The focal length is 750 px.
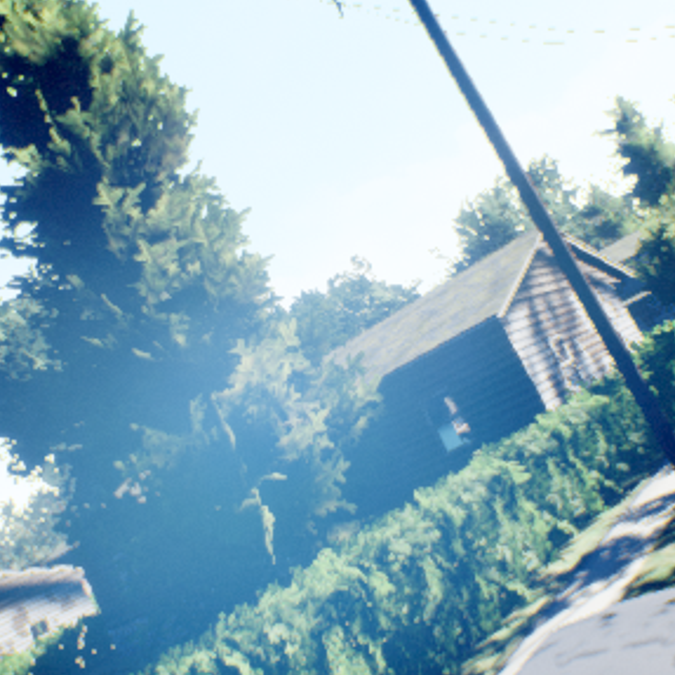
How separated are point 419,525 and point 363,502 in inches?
410

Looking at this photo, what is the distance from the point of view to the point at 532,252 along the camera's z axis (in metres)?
21.0

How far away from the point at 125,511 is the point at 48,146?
966 centimetres

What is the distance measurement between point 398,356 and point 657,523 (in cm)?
882

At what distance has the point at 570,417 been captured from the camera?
1544 cm

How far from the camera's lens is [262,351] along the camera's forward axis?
57.0 feet

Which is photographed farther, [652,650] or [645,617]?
[645,617]

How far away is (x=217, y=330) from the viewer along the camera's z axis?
19.2 m

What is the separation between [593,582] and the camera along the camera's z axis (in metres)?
10.6

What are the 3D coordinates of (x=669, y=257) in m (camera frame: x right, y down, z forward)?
(12.99, -3.24, 30.19)

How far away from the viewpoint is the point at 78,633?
1276 inches

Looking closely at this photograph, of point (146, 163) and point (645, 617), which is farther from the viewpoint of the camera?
point (146, 163)

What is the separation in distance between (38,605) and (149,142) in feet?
79.7

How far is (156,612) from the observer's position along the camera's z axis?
1725 cm

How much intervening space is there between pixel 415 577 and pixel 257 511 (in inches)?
273

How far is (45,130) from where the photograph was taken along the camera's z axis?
19.7 m

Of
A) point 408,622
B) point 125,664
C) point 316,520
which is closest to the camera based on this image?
point 408,622

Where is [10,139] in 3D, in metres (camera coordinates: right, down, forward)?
(-9.11, -5.51, 20.28)

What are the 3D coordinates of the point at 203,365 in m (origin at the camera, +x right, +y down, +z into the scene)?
(-3.38, 0.65, 18.54)

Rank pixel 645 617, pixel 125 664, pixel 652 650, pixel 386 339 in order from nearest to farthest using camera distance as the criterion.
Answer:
1. pixel 652 650
2. pixel 645 617
3. pixel 386 339
4. pixel 125 664

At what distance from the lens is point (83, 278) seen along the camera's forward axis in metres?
18.5

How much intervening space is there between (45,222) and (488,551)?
48.3 ft

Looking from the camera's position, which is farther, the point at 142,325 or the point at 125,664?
the point at 125,664
